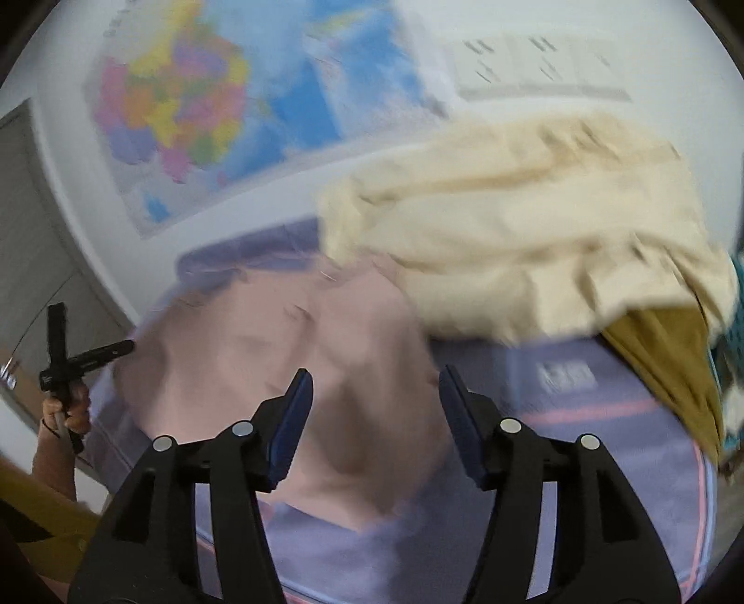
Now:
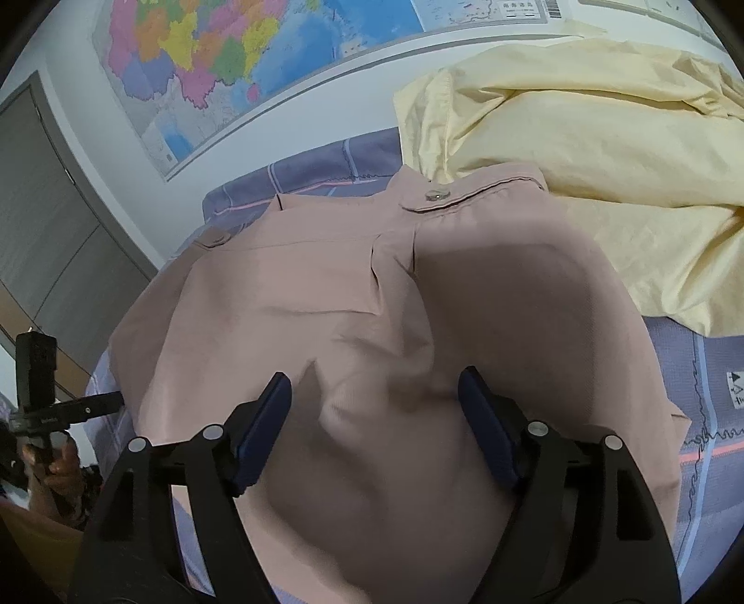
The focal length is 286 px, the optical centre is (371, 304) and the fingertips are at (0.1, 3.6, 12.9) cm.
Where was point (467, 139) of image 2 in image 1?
[361, 231]
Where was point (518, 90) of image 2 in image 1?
[396, 193]
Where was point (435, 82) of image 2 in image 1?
[344, 188]
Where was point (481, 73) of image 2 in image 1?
[373, 182]
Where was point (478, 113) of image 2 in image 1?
[370, 212]
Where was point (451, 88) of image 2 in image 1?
[353, 193]
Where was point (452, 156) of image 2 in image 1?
[353, 243]
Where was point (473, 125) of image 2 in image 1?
[367, 220]
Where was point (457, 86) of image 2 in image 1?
[357, 192]
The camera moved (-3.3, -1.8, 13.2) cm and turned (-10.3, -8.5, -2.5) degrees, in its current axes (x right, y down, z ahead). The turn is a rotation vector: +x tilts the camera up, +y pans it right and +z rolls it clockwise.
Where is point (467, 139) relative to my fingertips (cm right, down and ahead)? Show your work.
Match in image 1: (361, 231)
Lens distortion: too large to triangulate
Estimated depth ~ 18.8 cm
Right of the camera ~ 7.5 cm
Down from the camera ~ -13.0 cm
Offset = (right, down, depth) - fingertips = (7.5, -13.0, 18.8) - (0.1, 3.6, 12.9) = (7.4, -16.6, 5.9) cm
Between the fingers? no
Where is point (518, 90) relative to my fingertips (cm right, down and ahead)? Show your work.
Match in image 1: (396, 193)
Lens distortion: too large to triangulate
Estimated depth ~ 15.1 cm
Right of the camera ~ 11.3 cm
Down from the camera ~ -16.5 cm
Offset = (right, down, depth) - fingertips = (11.3, -16.5, 15.1) - (0.1, 3.6, 12.9) = (11.2, -20.1, 2.2) cm
Between the fingers? no
